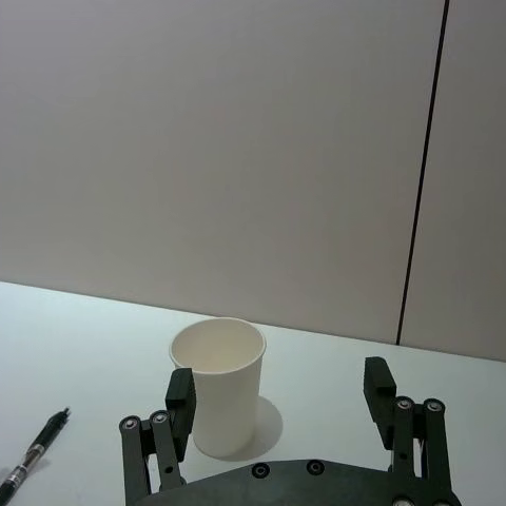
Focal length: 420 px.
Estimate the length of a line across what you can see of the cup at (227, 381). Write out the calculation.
Physical size ≈ 13.3 cm
Endpoints: (210, 318), (245, 447)
Apparent size = √((245 − 210)² + (447 − 318)²) = 134 px
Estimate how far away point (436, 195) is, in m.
0.463
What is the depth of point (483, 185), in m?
0.442
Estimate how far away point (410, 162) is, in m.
0.456
